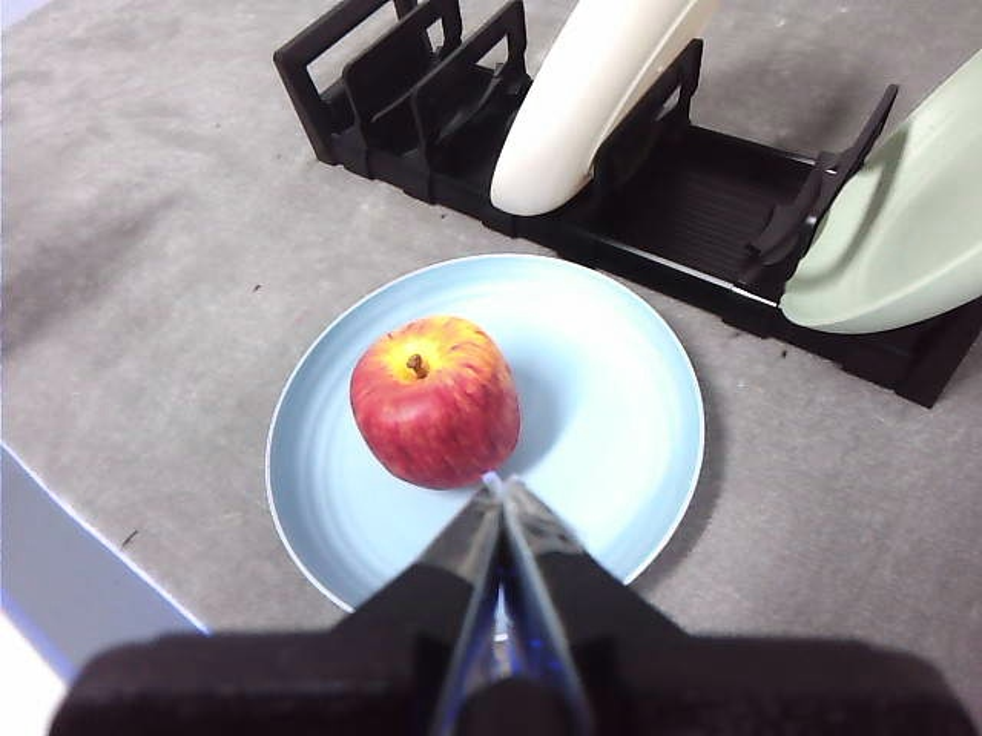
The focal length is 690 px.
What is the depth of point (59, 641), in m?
0.312
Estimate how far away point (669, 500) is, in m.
0.294
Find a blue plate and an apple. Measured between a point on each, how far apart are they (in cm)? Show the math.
Blue plate: pixel (608, 451), depth: about 32.2 cm
Apple: pixel (434, 397), depth: about 27.0 cm
Gap across the image: about 8.1 cm
Depth gap = 32.2 - 27.0 = 5.2 cm
Distance = sqrt(gap across the image^2 + depth gap^2) = sqrt(8.1^2 + 5.2^2) = 9.6 cm
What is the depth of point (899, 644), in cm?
26.3
